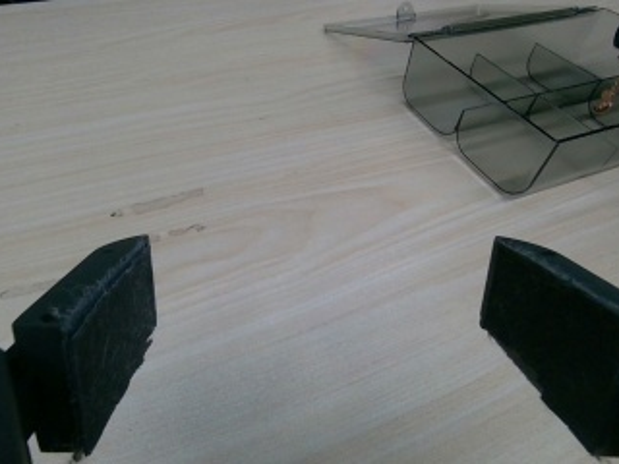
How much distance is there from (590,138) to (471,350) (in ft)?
0.441

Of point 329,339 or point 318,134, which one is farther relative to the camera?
point 318,134

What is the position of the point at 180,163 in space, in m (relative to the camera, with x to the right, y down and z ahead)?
(-0.078, -0.042, 0.250)

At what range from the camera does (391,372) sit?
177mm

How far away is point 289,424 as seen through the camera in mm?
159

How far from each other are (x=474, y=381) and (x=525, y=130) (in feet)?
0.448

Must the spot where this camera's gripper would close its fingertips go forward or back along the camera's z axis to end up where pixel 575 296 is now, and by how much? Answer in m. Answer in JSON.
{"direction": "back", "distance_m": 0.039}

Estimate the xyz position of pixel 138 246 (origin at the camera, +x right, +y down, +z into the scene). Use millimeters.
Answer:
(-36, 3, 86)

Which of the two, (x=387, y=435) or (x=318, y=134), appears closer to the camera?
(x=387, y=435)

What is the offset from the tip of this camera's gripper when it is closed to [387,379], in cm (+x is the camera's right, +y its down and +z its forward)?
(3.0, 5.3, 6.1)

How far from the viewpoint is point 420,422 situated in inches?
6.49

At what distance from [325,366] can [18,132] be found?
0.796 ft

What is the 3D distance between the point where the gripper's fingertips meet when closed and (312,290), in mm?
88

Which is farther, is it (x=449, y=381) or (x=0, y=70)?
(x=0, y=70)

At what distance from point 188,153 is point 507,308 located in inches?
8.38

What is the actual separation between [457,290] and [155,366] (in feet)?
0.467

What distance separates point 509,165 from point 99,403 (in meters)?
0.244

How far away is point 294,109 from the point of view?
0.298 meters

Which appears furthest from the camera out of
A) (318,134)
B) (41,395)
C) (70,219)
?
(318,134)

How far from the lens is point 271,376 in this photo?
0.561ft

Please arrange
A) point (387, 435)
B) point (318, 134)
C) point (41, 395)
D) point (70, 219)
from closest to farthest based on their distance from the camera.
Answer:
1. point (41, 395)
2. point (387, 435)
3. point (70, 219)
4. point (318, 134)

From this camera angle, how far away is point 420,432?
6.39 inches

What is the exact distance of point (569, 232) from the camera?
240 mm

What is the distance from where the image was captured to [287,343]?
18.1 cm

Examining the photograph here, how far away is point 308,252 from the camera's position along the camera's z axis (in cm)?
21.5

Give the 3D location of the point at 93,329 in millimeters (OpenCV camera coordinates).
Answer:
(-35, 16, 66)

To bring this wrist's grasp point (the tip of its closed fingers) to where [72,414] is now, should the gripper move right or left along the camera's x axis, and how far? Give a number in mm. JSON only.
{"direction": "left", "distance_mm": 39}
